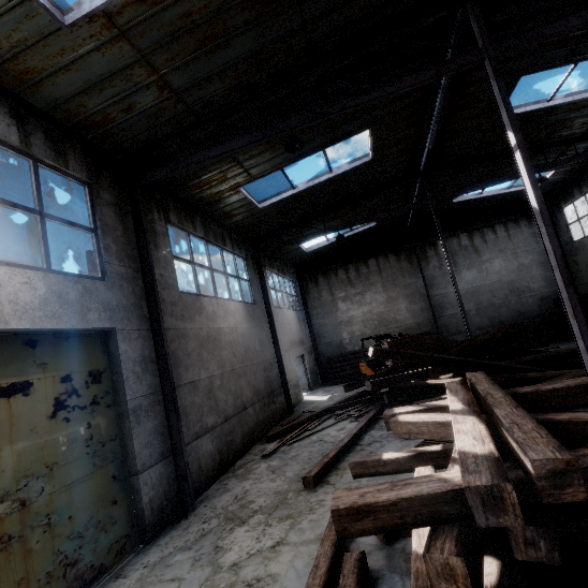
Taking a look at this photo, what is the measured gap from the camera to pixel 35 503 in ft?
15.7

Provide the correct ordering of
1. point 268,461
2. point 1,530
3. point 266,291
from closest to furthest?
point 1,530 < point 268,461 < point 266,291

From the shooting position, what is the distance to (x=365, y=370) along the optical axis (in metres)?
17.1

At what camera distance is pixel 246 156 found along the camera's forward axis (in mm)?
9580

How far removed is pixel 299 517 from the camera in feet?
18.8

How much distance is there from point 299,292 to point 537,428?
69.1ft

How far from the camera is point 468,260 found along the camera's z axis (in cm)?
2101

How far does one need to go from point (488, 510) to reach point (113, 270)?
7172 millimetres

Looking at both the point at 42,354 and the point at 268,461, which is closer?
the point at 42,354

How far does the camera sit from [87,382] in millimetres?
6050

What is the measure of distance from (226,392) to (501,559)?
27.8 feet

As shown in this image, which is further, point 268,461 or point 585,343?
point 268,461

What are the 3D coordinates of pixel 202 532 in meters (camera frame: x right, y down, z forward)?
(-1.60, 4.19, 6.06)

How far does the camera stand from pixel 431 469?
14.0 feet

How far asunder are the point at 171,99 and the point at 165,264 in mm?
3736

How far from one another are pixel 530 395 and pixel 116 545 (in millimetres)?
6664

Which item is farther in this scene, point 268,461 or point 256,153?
point 256,153

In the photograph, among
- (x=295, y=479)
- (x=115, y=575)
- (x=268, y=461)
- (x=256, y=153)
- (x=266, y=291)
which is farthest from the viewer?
(x=266, y=291)

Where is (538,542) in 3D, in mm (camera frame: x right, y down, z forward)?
(1552, 1579, 2108)

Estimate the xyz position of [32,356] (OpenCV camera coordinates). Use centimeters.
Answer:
(-388, 94, 528)

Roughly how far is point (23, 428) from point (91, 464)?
4.32 ft

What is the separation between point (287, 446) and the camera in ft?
32.8

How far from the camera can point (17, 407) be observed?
4900 mm
